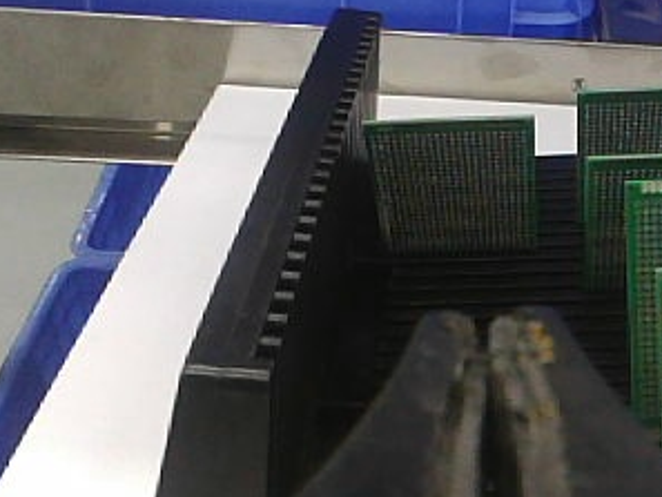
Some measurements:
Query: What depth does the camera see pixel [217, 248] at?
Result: I'd estimate 0.474 m.
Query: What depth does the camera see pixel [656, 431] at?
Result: I'd estimate 0.333 m.
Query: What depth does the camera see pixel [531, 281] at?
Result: I'd estimate 0.407 m.
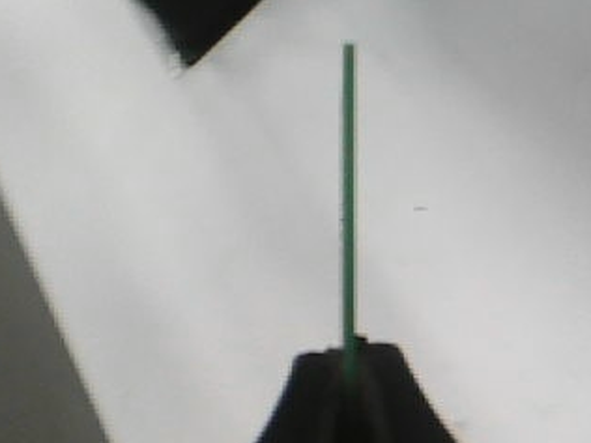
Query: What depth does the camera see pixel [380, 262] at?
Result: I'd estimate 0.315 m.
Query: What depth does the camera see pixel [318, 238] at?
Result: I'd estimate 0.332 m.
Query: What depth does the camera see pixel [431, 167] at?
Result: I'd estimate 0.317 m.
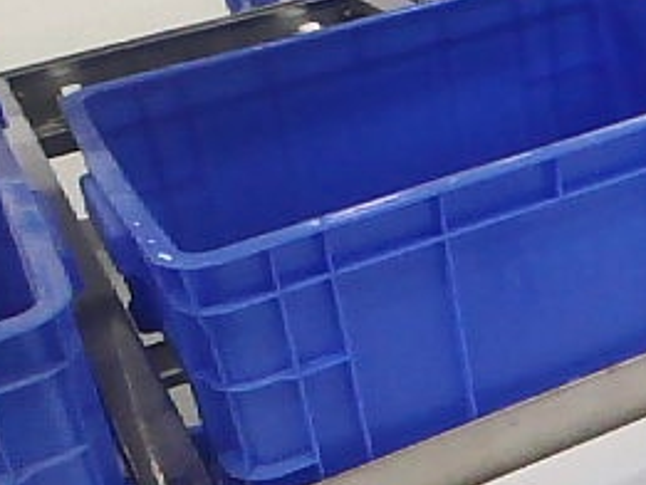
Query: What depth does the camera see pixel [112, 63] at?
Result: I'd estimate 1.517 m.
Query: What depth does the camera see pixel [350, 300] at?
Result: I'd estimate 0.627 m.
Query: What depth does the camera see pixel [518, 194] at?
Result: I'd estimate 0.637 m.
